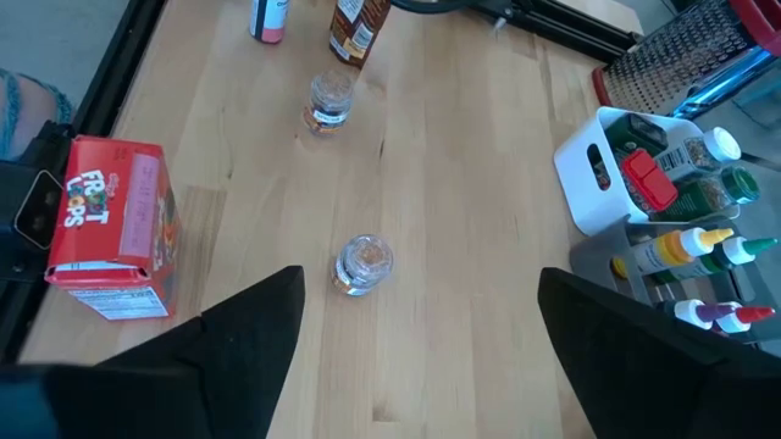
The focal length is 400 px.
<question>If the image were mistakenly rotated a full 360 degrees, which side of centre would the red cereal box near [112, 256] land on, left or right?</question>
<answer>left</answer>
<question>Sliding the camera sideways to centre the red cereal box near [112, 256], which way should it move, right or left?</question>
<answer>left</answer>
